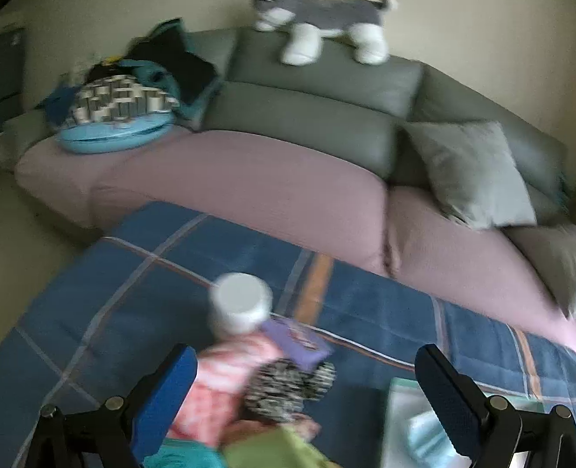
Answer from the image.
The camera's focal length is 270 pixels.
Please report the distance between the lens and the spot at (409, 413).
23.1 centimeters

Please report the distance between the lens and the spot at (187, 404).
17.9 centimeters

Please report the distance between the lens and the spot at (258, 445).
16.7 centimeters

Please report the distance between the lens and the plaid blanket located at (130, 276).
32.0 centimeters

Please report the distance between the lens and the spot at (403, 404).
24.0 centimeters

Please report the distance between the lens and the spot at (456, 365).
28.9 centimeters

